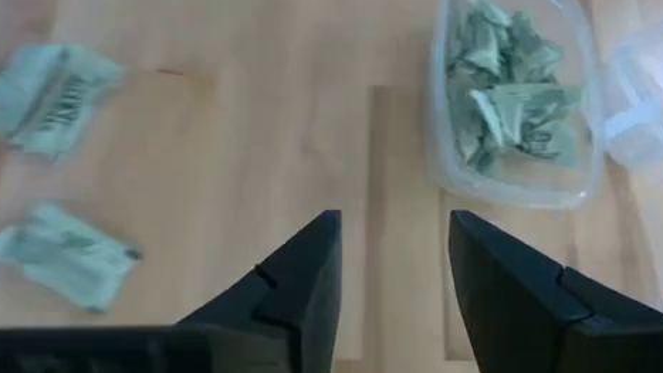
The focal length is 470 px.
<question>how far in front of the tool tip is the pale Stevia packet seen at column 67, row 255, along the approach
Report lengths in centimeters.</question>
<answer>8.0 centimetres</answer>
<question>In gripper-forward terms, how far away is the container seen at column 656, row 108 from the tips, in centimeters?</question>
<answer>16.1 centimetres</answer>
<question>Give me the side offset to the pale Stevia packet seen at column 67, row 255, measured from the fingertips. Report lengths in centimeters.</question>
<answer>Left by 14.2 centimetres</answer>
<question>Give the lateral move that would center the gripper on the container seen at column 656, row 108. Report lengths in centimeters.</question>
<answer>Right by 15.7 centimetres</answer>
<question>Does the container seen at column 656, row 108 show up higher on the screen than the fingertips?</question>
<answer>Yes</answer>
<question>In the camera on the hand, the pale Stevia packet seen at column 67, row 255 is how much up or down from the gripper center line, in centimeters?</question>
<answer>Down by 5.8 centimetres</answer>
